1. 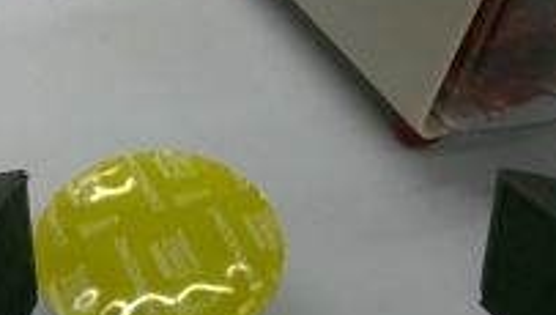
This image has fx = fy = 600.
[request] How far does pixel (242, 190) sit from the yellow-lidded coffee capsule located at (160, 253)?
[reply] 2.6 centimetres
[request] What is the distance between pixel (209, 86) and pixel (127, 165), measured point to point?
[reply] 8.9 centimetres
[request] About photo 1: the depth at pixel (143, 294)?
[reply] 11.7 centimetres
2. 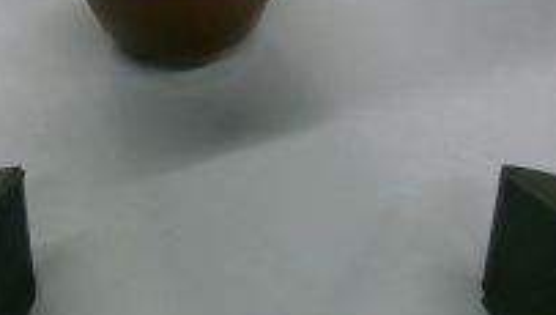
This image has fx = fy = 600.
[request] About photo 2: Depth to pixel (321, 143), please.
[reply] 12.4 centimetres
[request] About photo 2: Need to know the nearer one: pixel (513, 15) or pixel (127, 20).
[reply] pixel (127, 20)
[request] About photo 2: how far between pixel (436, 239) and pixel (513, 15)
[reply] 6.9 centimetres
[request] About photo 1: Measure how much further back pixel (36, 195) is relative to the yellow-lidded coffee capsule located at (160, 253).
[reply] 4.9 centimetres
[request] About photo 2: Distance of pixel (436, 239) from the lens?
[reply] 11.4 centimetres
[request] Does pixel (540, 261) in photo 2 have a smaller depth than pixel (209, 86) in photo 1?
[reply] yep
